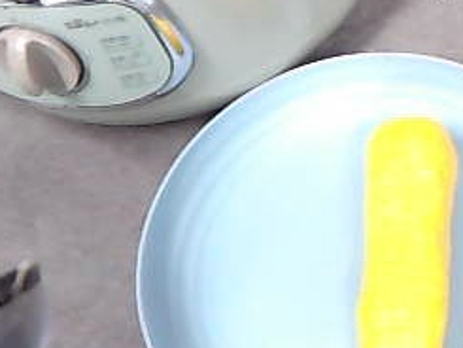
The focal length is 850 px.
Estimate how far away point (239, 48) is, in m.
0.392
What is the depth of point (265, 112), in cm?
41.7
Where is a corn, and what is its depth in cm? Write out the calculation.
Location: (407, 263)
Opposite edges: (364, 269), (449, 274)
Apparent size = √((449 − 364)² + (274 − 269)²) = 85 px
True size ≈ 3.4 cm
Distance = focal length × true size / apparent size = 850 × 3.4 / 85 = 34.0 cm
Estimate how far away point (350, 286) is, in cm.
37.0
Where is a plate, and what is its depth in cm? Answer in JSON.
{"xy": [212, 297], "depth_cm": 37.8}
